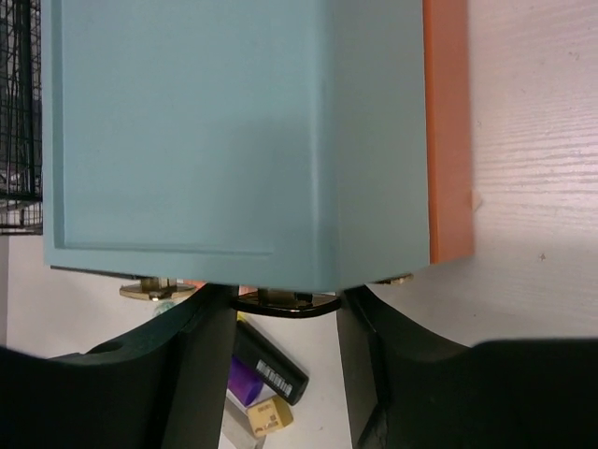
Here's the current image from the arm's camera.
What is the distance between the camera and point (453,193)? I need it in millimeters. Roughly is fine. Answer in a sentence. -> The distance between the lens and point (453,193) is 161 mm.
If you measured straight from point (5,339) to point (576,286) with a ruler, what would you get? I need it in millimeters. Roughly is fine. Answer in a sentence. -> Measured point to point, point (5,339) and point (576,286) are 872 mm apart.
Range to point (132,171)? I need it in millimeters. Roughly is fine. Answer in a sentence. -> Seen from the camera, point (132,171) lies at a depth of 134 mm.
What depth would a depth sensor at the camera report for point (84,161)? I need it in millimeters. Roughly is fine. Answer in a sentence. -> The estimated depth of point (84,161) from the camera is 157 mm.
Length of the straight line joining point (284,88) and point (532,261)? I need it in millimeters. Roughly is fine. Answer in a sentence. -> The distance of point (284,88) from point (532,261) is about 161 mm.
